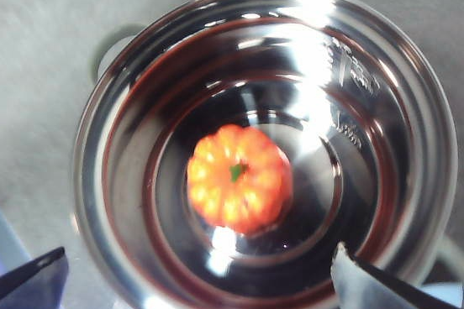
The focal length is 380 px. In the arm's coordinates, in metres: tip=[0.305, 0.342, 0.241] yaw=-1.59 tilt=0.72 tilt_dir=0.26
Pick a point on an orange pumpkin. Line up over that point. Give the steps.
Orange pumpkin: at (238, 179)
Spot straight below the gripper: (250, 285)
Error right in the image ≈ 0.000 m
Error up in the image ≈ 0.068 m
Image right, in the arm's axes = (cos(yaw), sin(yaw)) = (cos(-1.59), sin(-1.59)) = (-0.019, -1.000)
Image up, in the arm's axes = (-sin(yaw), cos(yaw)) = (1.000, -0.019)
Move = error right · image right + error up · image up = 0.000 · (-0.019, -1.000) + 0.068 · (1.000, -0.019) = (0.068, -0.001) m
Target = tip + move = (0.305, 0.342) + (0.068, -0.001) = (0.373, 0.341) m
Length of the move = √(0.068² + (-0.001)²) = 0.068 m
Lined up to begin with (within 0.02 m)? 0.068 ≥ 0.02, so no
